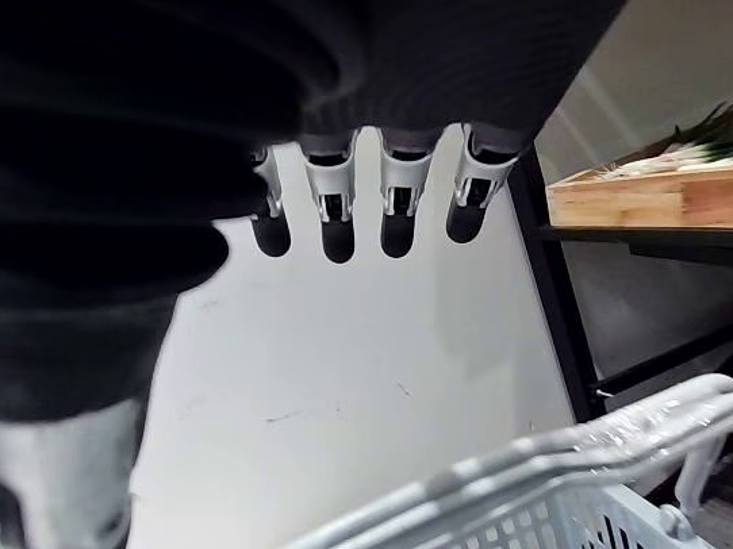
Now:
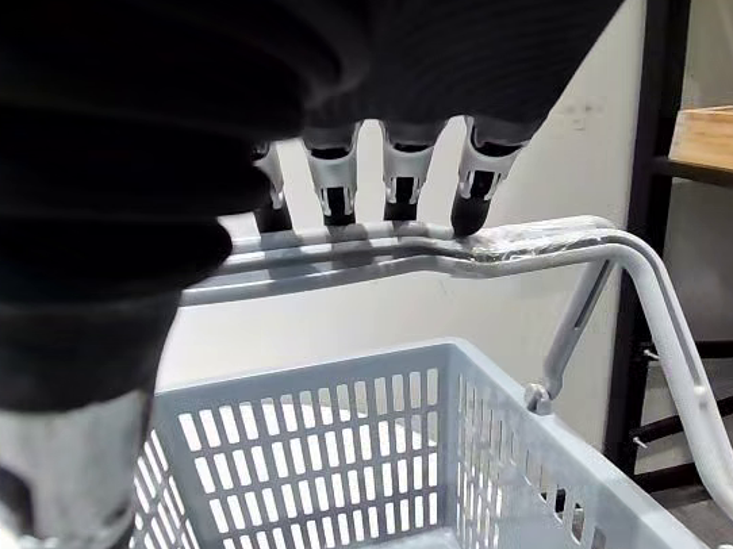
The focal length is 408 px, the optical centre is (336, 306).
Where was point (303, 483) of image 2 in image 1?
out of view
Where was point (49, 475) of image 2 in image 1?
on the gripper
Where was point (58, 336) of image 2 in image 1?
on the gripper
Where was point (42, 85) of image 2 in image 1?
on the gripper
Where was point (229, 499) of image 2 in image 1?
out of view
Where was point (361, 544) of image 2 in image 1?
out of view
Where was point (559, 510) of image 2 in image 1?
out of view
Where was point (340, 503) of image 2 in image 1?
out of view
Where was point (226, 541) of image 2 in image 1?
out of view
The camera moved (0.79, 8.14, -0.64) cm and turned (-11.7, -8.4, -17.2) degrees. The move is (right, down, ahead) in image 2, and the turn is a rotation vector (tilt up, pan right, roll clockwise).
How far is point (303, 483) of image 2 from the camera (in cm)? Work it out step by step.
Same point in image 1: out of view, so can't triangulate
Estimated depth ≈ 33.7 cm
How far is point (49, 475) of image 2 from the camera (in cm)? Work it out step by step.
Same point in image 1: it moves with the camera, so can't triangulate
Estimated depth ≈ 7.0 cm
